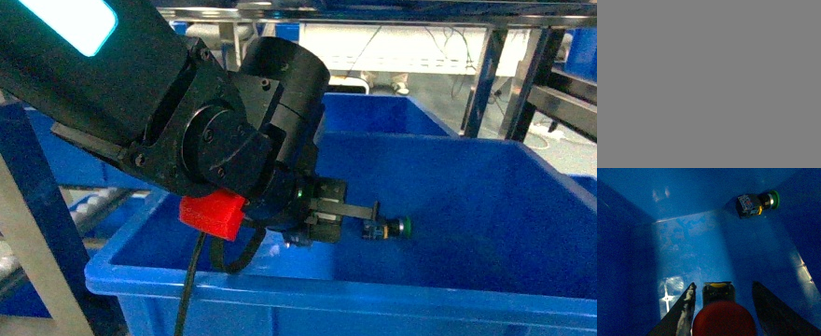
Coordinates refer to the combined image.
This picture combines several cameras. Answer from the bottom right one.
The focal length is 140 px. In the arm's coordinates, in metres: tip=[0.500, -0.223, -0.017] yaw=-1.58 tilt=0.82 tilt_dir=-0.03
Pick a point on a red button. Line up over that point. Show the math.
Red button: pixel (723, 320)
Going straight down, the gripper lands at: (724, 287)
Offset right in the image ≈ -0.003 m
Offset up in the image ≈ -0.017 m
Image right, in the arm's axes = (cos(yaw), sin(yaw)) = (cos(-1.58), sin(-1.58)) = (-0.009, -1.000)
Image up, in the arm's axes = (-sin(yaw), cos(yaw)) = (1.000, -0.009)
Move = offset right × image right + offset up × image up = -0.003 × (-0.009, -1.000) + (-0.017) × (1.000, -0.009) = (-0.017, 0.003) m
New position = tip + move = (0.500, -0.223) + (-0.017, 0.003) = (0.483, -0.220) m
Distance to move = √((-0.017)² + 0.003²) = 0.017 m
Already lined up (within 0.02 m)? 0.017 < 0.02, so yes
